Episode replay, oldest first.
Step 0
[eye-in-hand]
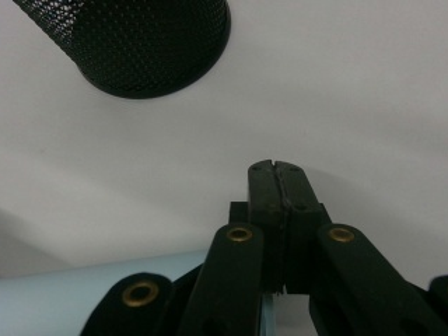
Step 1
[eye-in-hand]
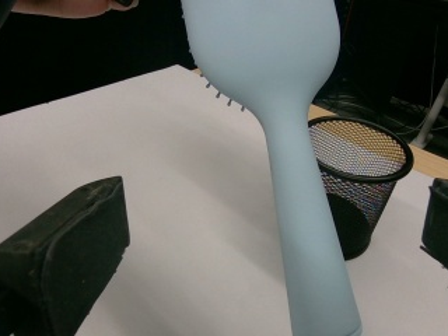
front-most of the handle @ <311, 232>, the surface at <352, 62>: handle @ <311, 232>
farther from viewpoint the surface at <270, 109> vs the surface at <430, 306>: surface at <430, 306>
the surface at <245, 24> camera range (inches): 5
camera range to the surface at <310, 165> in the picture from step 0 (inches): 5
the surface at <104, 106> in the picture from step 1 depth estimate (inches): 18
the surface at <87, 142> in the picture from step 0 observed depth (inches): 6
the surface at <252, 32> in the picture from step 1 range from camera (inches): 5
